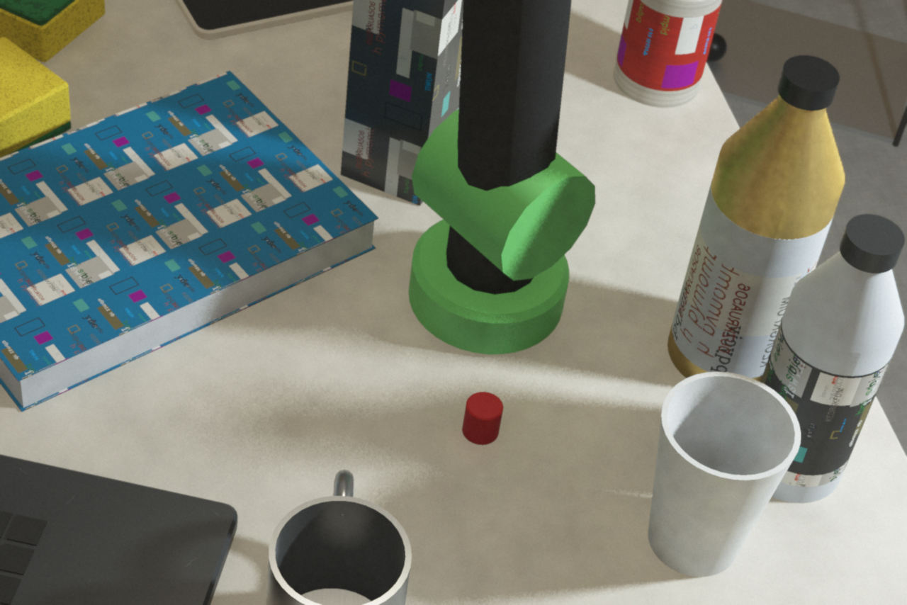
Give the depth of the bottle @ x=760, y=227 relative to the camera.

The bottle @ x=760, y=227 sits about 957 millimeters away.

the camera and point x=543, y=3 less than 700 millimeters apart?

Nope.

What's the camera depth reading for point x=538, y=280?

1055 millimeters or so.

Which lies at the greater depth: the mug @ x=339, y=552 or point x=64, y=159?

The farther one is point x=64, y=159.

